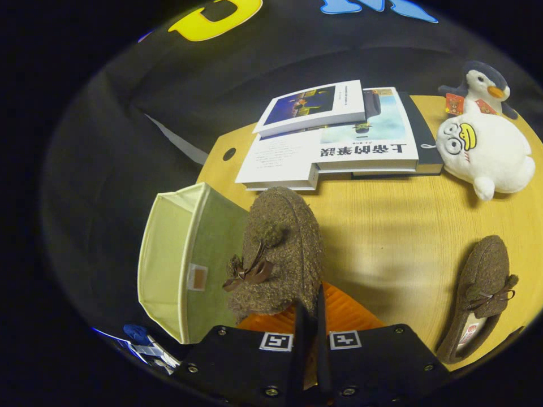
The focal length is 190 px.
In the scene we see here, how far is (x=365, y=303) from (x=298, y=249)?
0.198 meters

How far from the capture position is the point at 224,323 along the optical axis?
8.83 inches

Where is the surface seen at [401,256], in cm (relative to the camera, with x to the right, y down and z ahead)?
(18.6, 9.0, 21.2)

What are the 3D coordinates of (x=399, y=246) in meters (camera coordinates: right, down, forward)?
(0.186, 0.074, 0.221)

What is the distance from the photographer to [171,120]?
2.412 ft

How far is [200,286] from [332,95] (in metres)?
0.449

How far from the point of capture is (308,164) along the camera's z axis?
291mm

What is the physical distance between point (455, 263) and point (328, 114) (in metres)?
0.356

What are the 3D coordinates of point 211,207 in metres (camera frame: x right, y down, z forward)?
(-0.085, 0.006, 0.253)

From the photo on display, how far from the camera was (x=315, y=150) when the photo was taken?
0.973 ft

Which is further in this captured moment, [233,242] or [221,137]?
[221,137]

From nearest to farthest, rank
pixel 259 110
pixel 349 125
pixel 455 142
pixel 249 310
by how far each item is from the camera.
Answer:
pixel 249 310 → pixel 455 142 → pixel 349 125 → pixel 259 110

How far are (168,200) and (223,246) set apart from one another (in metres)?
0.207

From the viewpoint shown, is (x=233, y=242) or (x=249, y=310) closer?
(x=249, y=310)

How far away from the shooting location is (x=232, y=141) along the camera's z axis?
648 millimetres

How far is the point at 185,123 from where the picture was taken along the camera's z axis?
74.7cm

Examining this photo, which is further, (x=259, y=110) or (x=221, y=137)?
(x=221, y=137)

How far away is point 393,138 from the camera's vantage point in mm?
225

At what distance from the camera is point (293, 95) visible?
0.389 metres

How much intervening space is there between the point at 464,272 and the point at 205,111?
942 millimetres

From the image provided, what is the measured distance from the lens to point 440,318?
126 millimetres

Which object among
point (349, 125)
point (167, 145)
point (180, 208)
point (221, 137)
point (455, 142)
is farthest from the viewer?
point (167, 145)

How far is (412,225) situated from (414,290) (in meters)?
0.117
